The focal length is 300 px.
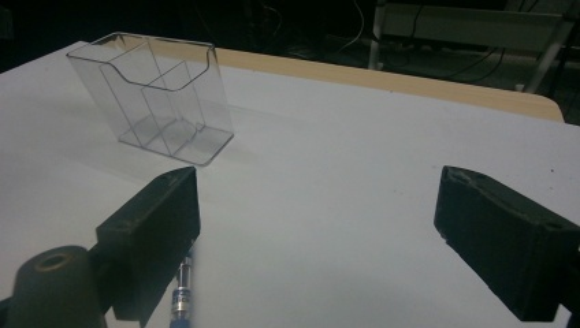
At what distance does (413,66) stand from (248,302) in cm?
183.5

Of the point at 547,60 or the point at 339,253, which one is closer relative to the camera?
the point at 339,253

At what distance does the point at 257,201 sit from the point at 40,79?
44.6cm

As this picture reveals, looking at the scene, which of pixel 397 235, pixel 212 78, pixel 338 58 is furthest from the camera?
pixel 338 58

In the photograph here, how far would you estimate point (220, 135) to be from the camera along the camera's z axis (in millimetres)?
305

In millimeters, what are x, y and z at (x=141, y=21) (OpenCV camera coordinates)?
(-600, -578, 1198)

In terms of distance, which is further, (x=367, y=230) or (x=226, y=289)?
(x=367, y=230)

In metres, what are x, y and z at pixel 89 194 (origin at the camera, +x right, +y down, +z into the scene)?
(-0.187, 0.029, 0.276)

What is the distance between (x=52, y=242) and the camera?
24.0 cm

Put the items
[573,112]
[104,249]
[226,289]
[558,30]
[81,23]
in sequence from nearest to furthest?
1. [104,249]
2. [226,289]
3. [81,23]
4. [558,30]
5. [573,112]

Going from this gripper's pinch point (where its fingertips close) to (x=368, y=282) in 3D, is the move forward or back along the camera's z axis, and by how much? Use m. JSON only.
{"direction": "forward", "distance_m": 0.089}

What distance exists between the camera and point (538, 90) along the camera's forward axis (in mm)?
1440

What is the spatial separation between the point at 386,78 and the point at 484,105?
13.5cm

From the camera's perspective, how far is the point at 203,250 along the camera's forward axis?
0.226m

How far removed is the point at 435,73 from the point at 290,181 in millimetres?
1697

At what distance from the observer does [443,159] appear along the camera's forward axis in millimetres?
282

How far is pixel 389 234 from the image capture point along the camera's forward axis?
0.745 ft

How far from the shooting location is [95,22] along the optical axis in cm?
103.3

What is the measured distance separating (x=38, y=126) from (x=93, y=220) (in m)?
0.205

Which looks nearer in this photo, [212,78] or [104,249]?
[104,249]

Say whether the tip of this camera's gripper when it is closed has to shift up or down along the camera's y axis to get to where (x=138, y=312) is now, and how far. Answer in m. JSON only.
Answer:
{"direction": "down", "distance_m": 0.026}

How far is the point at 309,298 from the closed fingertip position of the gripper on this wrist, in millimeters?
118

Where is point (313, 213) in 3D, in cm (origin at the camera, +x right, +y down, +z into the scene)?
(2.0, 4.2, 24.6)

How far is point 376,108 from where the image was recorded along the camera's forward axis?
350 millimetres

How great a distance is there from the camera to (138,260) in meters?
0.064

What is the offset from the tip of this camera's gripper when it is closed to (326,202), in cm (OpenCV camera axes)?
(2.2, 2.7, 14.0)

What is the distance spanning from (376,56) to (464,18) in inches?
16.84
